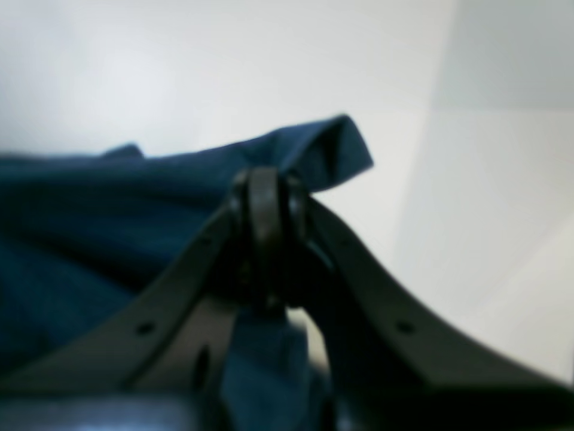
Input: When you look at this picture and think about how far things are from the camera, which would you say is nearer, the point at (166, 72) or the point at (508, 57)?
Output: The point at (166, 72).
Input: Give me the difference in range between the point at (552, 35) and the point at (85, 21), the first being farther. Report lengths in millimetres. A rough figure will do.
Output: 48 mm.
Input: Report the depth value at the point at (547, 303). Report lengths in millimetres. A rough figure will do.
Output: 223 mm.
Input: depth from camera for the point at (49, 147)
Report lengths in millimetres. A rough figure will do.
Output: 199 mm.
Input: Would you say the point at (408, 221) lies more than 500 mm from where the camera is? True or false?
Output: False.
